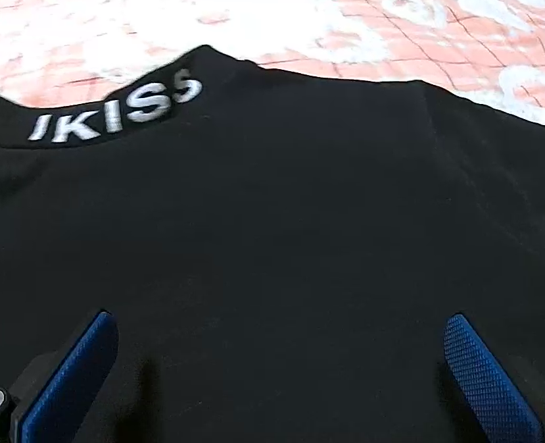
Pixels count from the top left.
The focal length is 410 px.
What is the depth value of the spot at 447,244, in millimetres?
158 mm
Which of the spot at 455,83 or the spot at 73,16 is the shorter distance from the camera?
the spot at 455,83
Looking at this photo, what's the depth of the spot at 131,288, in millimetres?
139 mm
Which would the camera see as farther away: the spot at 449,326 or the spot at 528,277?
the spot at 528,277
